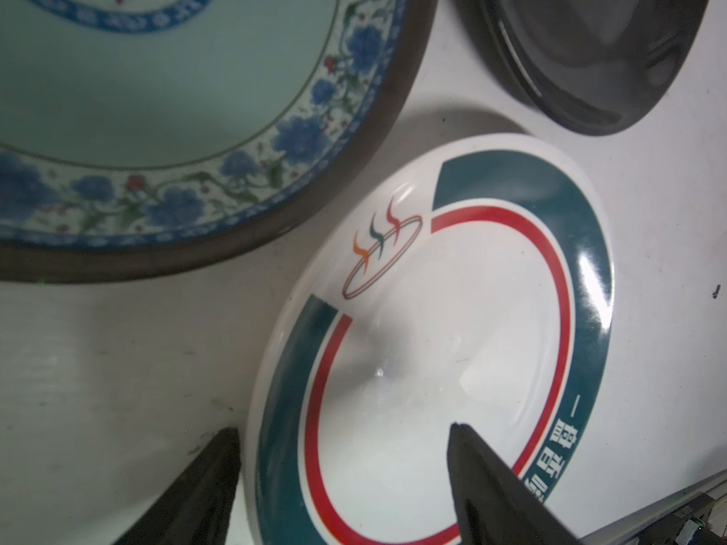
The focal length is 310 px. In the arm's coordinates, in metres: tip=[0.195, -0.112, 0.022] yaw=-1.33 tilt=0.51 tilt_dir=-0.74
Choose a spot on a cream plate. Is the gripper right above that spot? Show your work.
Cream plate: at (447, 316)
Going straight down, the gripper lands at: (329, 423)
Offset right in the image ≈ 0.051 m
Offset up in the image ≈ 0.028 m
Image right, in the arm's axes = (cos(yaw), sin(yaw)) = (cos(-1.33), sin(-1.33)) = (0.238, -0.971)
Image up, in the arm's axes = (-sin(yaw), cos(yaw)) = (0.971, 0.238)
Move = offset right × image right + offset up × image up = 0.051 × (0.238, -0.971) + 0.028 × (0.971, 0.238) = (0.039, -0.043) m
Target = tip + move = (0.195, -0.112) + (0.039, -0.043) = (0.234, -0.155) m
Distance to move = √(0.039² + (-0.043)²) = 0.058 m
Lined up (within 0.02 m)? 0.058 ≥ 0.02, so no
